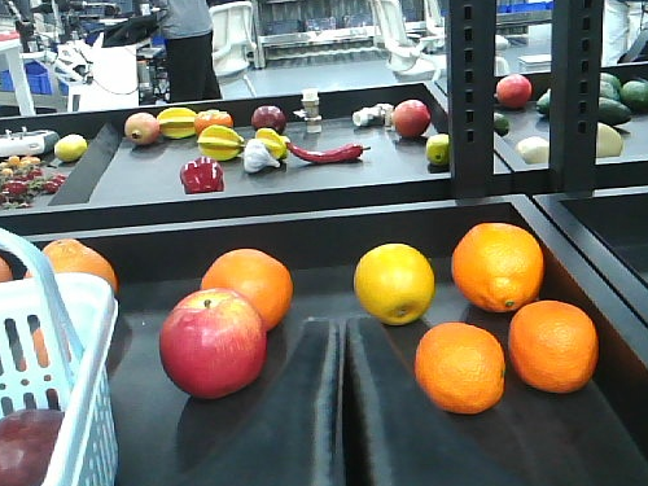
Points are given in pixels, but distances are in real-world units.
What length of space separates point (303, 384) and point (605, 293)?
56.5 cm

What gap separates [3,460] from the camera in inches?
18.31

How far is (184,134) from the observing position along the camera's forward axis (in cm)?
158.4

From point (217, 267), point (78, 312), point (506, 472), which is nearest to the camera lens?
point (506, 472)

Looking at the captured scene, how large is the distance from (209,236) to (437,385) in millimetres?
403

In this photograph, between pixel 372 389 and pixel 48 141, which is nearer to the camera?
pixel 372 389

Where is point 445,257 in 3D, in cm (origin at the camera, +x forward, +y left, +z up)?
(85.0, -15.8, -1.9)

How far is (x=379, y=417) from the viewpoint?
0.086 m

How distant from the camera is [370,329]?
0.377ft

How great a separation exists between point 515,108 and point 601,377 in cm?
107.1

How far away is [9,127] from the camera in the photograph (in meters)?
1.636

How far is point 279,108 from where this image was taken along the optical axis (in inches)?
62.41

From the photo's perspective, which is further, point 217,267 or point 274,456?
point 217,267

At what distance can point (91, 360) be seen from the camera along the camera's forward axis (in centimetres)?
40.9

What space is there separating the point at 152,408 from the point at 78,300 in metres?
0.157

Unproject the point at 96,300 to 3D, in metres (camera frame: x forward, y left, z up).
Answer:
(0.497, 0.170, -0.042)

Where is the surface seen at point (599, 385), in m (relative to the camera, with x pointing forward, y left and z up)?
(0.576, -0.239, -0.124)

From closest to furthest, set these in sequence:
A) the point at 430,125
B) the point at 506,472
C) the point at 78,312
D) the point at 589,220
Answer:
1. the point at 506,472
2. the point at 78,312
3. the point at 589,220
4. the point at 430,125

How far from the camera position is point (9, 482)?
46.4 centimetres

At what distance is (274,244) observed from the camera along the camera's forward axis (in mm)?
846

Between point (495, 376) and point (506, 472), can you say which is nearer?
point (506, 472)

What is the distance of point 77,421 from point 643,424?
401 mm

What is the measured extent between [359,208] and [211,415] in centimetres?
42.3
